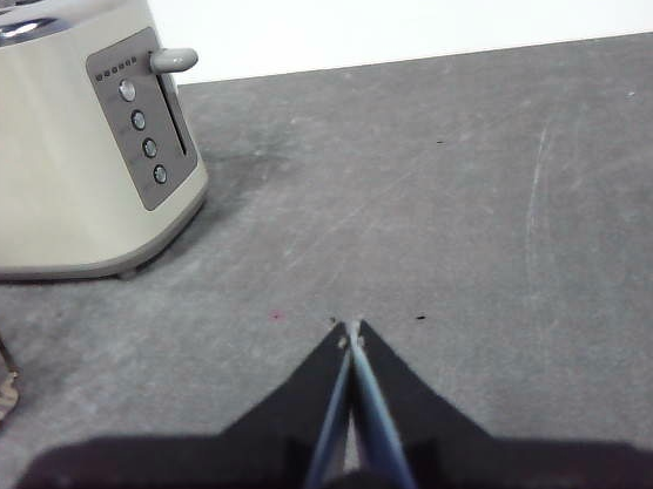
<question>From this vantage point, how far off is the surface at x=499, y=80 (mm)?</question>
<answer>Around 599 millimeters</answer>
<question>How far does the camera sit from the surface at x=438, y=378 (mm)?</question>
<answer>Around 268 millimeters</answer>
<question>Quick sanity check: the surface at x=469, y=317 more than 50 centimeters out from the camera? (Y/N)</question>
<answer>N</answer>
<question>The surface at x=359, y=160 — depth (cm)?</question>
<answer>Around 49.4 centimeters</answer>
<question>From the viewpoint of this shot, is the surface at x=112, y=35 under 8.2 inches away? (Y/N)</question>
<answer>N</answer>
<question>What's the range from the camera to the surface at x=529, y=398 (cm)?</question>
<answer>Around 24.8 centimeters</answer>
